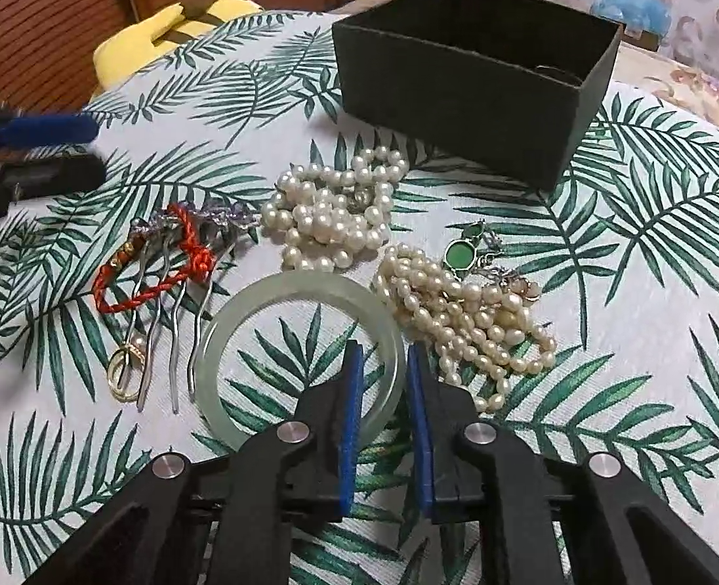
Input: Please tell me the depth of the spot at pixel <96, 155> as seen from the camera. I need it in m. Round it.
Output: The depth is 0.13 metres.
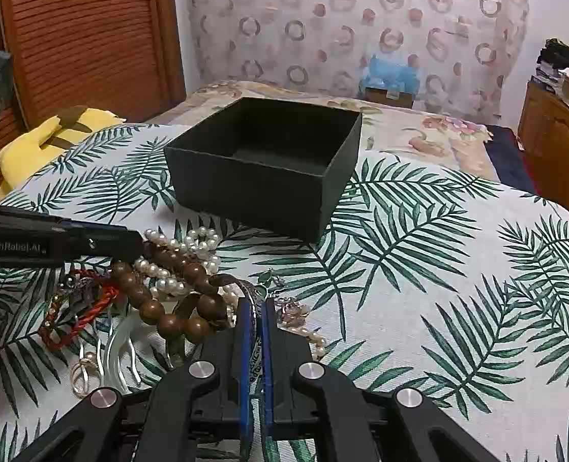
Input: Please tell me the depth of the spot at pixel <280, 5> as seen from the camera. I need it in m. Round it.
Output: The depth is 1.67 metres.
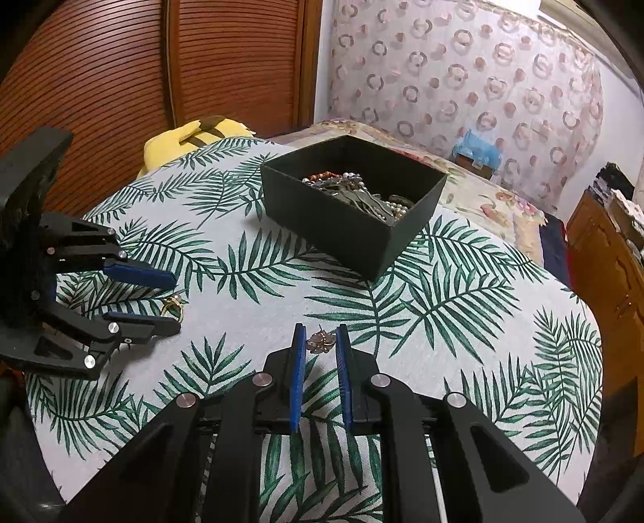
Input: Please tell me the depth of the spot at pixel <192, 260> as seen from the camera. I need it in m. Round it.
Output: The depth is 0.20 metres.
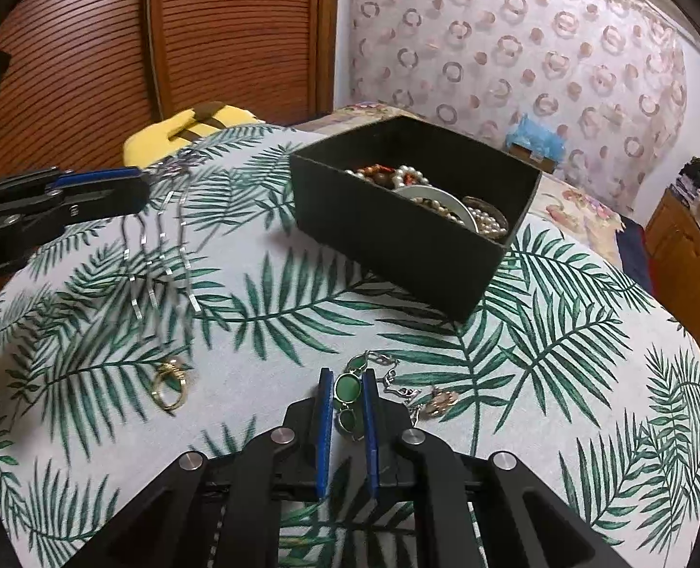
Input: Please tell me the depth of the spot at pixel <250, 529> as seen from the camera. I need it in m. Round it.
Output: The depth is 0.04 metres.
